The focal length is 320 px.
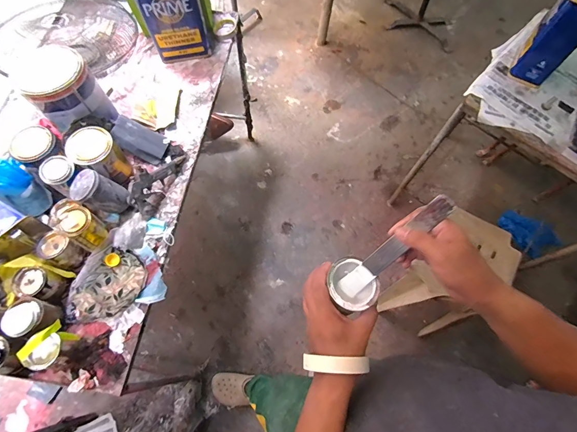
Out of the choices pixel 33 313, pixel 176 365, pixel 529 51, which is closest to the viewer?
pixel 33 313

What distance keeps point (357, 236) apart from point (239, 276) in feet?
2.051

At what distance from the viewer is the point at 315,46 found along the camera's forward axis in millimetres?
2150

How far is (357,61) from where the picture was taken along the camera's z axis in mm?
2126

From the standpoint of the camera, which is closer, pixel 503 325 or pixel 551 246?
pixel 503 325

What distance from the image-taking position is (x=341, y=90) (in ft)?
6.583

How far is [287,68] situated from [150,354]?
1.779 metres

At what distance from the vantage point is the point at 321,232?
162.0cm

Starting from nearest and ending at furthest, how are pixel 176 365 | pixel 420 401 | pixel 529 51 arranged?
pixel 420 401 → pixel 529 51 → pixel 176 365

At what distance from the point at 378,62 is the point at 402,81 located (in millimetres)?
215

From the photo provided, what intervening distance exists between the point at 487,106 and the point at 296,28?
1598 millimetres

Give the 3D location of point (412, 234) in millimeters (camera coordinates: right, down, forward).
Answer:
(153, 23, 399)

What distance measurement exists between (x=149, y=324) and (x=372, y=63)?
2036mm

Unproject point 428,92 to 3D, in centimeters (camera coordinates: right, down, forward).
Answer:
(89.8, -79.4, 207.4)

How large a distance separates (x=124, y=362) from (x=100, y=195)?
38.3 centimetres

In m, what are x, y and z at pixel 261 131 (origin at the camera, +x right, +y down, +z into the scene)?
(-0.154, -0.483, 1.842)

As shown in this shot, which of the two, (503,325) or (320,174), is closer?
(503,325)

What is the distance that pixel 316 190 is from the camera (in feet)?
5.624

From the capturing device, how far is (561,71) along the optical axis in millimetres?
1057

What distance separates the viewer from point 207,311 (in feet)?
4.654

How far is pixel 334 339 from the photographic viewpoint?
1.324 ft

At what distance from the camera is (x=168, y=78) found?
1046 mm

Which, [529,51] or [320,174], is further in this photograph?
[320,174]
